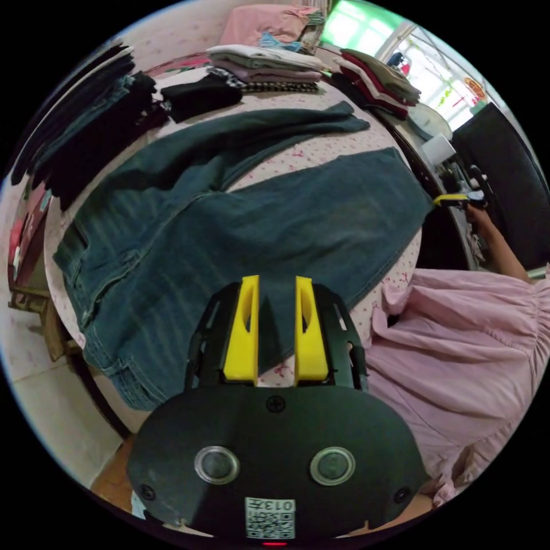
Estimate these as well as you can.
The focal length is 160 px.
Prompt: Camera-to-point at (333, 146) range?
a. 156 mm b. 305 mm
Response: b. 305 mm

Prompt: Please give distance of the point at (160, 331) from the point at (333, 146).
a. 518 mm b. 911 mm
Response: a. 518 mm

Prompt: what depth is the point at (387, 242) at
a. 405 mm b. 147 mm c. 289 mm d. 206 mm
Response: c. 289 mm

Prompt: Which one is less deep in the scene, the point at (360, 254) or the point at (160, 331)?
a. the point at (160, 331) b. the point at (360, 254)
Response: a. the point at (160, 331)

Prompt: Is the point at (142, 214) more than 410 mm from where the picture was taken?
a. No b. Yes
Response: a. No

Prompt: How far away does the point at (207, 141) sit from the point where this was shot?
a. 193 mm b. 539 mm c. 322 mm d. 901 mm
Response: a. 193 mm

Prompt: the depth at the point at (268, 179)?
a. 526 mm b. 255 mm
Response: b. 255 mm

